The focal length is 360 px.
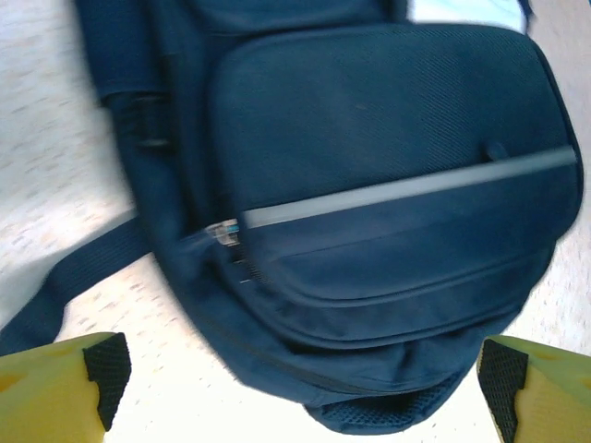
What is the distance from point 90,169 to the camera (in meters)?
0.231

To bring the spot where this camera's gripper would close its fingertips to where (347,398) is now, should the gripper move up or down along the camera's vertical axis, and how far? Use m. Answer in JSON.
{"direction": "down", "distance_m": 0.075}

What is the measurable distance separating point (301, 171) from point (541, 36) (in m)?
0.474

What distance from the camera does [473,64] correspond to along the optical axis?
0.763 ft

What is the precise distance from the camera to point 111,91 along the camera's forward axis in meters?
0.215

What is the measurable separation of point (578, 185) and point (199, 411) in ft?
0.981

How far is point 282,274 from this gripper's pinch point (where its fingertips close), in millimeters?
91

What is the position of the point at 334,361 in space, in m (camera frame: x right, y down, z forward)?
(0.022, 0.079, 0.202)

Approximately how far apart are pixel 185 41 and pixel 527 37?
9.27 inches

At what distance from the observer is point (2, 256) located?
0.675 ft

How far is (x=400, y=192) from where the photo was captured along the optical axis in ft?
0.682

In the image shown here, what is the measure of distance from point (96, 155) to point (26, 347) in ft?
0.393

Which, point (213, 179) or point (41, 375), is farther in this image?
point (213, 179)

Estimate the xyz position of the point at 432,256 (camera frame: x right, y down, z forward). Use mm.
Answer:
(79, 20, 206)

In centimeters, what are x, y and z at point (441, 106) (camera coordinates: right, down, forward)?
(9.2, -7.2, 22.4)

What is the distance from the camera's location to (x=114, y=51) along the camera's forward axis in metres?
0.218

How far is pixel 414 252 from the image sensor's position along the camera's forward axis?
0.671 ft

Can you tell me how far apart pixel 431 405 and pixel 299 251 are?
16.0 cm

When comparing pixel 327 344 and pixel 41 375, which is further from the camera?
pixel 327 344

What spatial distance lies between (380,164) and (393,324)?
94mm

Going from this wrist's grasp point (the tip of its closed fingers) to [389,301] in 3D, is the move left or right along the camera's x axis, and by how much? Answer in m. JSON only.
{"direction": "right", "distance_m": 0.050}

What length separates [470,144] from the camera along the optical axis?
0.226 metres

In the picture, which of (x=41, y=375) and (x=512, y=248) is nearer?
(x=41, y=375)

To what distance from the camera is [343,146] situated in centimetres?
20.2

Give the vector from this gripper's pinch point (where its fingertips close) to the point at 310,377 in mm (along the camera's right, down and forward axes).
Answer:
(8, 57, 116)
